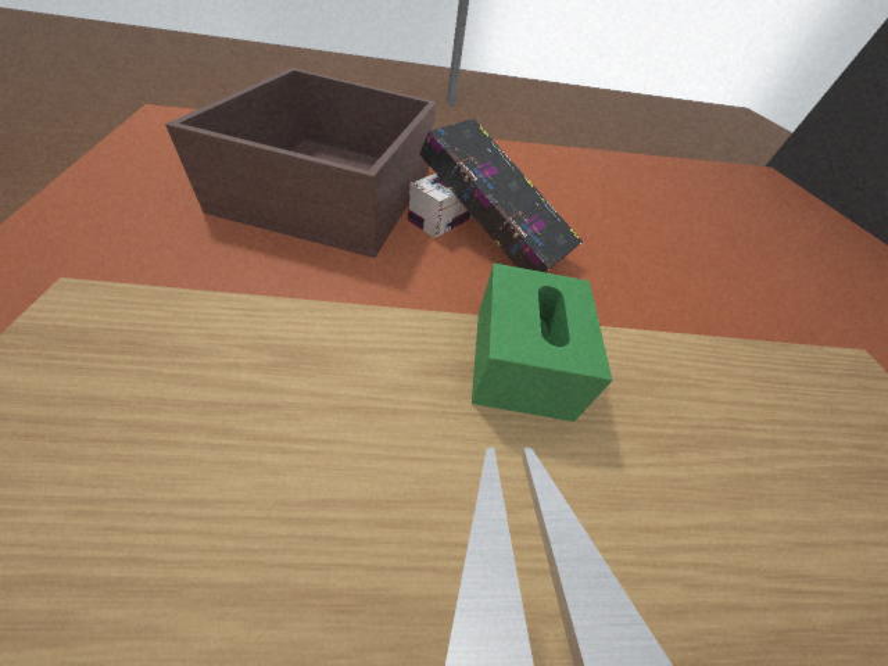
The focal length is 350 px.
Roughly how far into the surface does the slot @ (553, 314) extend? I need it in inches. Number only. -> 1
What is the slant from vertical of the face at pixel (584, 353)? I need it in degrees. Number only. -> 90
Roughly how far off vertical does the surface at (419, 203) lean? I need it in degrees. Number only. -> 0
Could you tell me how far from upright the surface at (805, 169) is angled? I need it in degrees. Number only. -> 0
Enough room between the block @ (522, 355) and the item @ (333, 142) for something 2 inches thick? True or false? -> true
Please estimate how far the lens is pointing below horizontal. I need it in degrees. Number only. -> 49
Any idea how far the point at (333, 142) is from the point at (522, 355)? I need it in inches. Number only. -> 15
